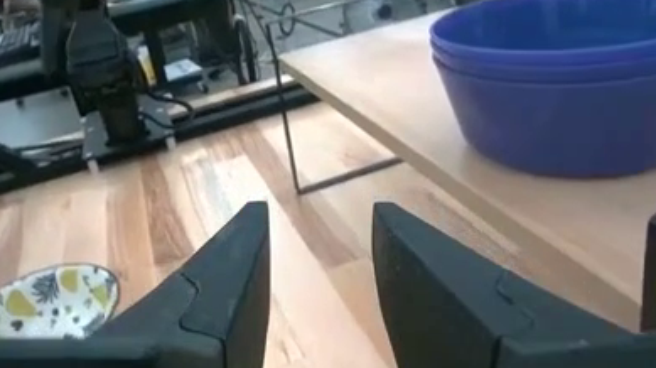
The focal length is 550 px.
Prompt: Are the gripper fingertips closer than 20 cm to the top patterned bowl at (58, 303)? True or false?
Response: False

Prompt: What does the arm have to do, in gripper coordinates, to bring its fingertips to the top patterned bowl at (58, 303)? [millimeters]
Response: Move 174 mm to the left, 220 mm down and 252 mm forward.

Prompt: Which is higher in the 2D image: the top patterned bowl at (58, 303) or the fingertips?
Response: In the 2D image, the fingertips appear higher than the top patterned bowl at (58, 303).

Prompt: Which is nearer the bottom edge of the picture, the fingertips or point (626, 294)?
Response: Point (626, 294) is nearer the bottom of the picture than the fingertips.

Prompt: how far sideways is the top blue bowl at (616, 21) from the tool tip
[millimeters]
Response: Best guess: 166 mm to the right.

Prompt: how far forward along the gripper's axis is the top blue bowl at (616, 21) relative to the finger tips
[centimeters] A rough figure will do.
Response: 18 cm more.

